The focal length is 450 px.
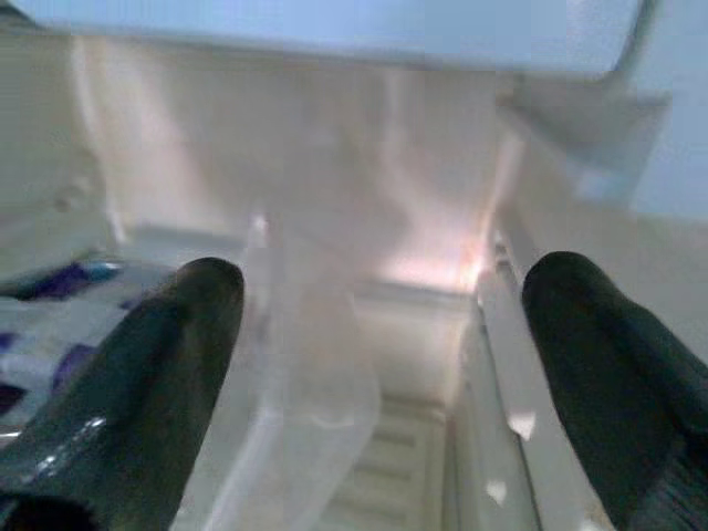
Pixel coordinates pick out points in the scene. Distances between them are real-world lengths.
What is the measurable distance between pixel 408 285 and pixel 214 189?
182 mm

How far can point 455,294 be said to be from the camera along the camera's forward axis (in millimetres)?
374

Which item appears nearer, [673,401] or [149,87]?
[673,401]

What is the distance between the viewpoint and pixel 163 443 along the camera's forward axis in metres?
0.063

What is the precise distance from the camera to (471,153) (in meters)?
0.320

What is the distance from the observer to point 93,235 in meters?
0.372

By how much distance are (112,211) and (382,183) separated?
24.0 cm

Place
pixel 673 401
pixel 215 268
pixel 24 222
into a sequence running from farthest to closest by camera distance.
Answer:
pixel 24 222 > pixel 215 268 > pixel 673 401

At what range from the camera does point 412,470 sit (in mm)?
380

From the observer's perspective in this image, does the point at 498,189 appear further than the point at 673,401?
Yes

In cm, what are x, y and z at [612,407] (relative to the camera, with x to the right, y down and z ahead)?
(4.0, 2.3, 6.9)

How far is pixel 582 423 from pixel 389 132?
0.275 metres

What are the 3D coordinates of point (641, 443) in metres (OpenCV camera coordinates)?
(0.041, 0.026, 0.064)

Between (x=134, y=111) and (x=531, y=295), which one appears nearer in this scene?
(x=531, y=295)

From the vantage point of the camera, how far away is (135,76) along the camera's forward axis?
340 millimetres

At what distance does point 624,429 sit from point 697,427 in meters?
0.013

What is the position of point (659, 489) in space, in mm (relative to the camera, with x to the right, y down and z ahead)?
(42, 31, 61)

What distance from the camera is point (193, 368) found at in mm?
72

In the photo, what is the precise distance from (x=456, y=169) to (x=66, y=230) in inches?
12.11

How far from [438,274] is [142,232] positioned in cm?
26.5

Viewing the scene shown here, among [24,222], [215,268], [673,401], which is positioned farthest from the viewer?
[24,222]

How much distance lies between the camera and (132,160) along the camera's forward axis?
37.3cm

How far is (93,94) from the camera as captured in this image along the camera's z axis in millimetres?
351
